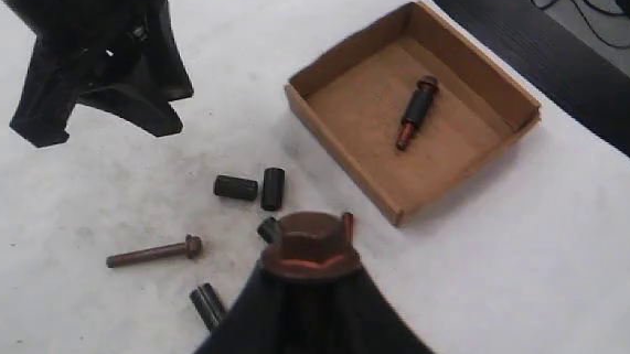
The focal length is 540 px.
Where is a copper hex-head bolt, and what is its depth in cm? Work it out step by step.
Pixel: (192, 247)
Edges: (110, 256), (201, 245)
Size in pixels = sqrt((201 - 110)**2 + (256 - 245)**2) = 92 px
True size ~ 7.3 cm
Distance = focal length * true size / size in pixels = 540 * 7.3 / 92 = 42.8 cm
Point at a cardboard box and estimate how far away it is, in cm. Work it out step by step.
Pixel: (349, 98)
Edges: (341, 164), (475, 48)
Size in pixels = sqrt((475 - 341)**2 + (164 - 48)**2) = 177 px
True size ~ 15.8 cm
Distance = focal length * true size / size in pixels = 540 * 15.8 / 177 = 48.2 cm
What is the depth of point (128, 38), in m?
0.30
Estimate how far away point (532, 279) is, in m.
0.42
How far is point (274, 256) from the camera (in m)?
0.11
